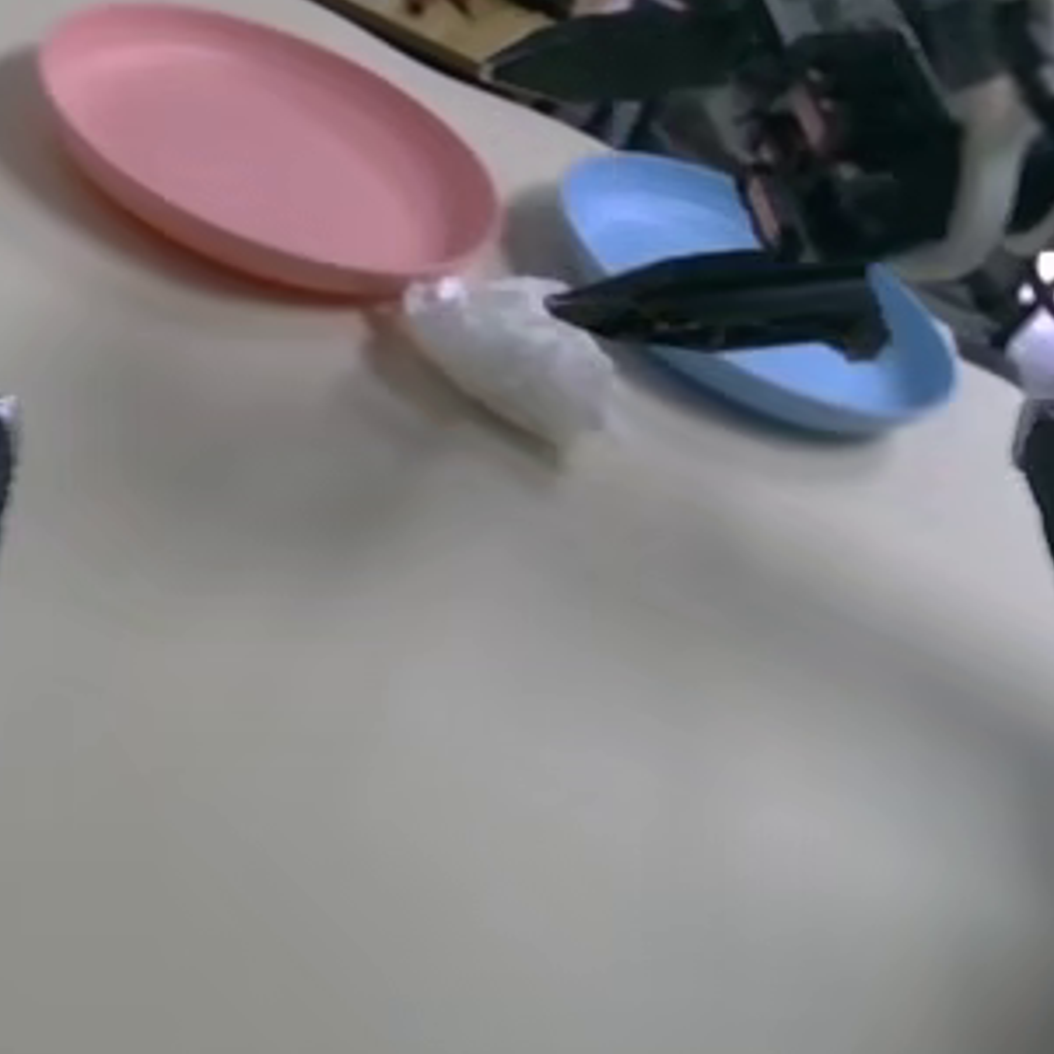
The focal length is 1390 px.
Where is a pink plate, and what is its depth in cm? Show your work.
Position in the image: (236, 134)
Edges: (43, 57), (480, 245)
Apparent size = √((480 − 43)² + (245 − 57)²) = 476 px
Real size ≈ 18.2 cm
Distance from the camera = focal length × real size / apparent size = 1390 × 18.2 / 476 = 53.1 cm
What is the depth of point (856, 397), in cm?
58.6
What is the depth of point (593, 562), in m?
0.425
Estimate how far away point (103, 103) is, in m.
0.536
